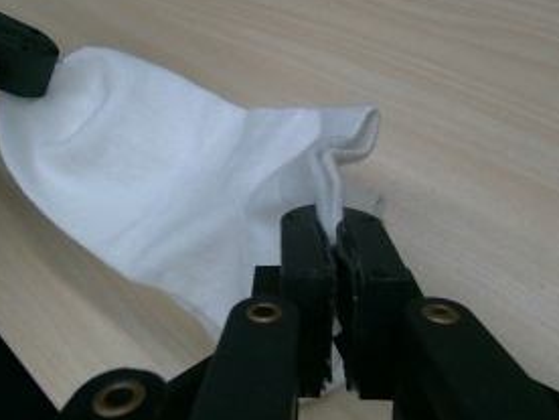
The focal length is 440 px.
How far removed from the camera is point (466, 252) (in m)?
0.172

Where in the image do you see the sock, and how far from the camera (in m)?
[167, 185], 0.181 m

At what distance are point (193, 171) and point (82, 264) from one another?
75 mm

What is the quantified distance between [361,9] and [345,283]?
21.5 cm

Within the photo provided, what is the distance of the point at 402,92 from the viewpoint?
8.60 inches

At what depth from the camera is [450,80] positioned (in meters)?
0.216

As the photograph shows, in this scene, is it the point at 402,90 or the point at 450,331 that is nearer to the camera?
the point at 450,331

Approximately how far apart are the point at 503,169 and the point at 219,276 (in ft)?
0.423

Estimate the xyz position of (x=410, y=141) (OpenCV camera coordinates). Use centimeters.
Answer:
(6.1, -3.2, 20.3)

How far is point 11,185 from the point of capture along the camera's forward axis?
23.8 cm

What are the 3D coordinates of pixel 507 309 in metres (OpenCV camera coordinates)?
(0.084, 0.037, 0.159)

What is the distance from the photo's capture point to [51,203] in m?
0.182

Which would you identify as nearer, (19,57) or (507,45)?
(19,57)

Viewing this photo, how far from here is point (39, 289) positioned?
20.3 cm

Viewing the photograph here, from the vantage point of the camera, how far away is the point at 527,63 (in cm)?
21.2

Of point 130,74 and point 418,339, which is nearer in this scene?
point 418,339

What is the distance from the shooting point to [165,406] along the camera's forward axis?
0.058 metres

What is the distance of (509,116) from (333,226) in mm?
145
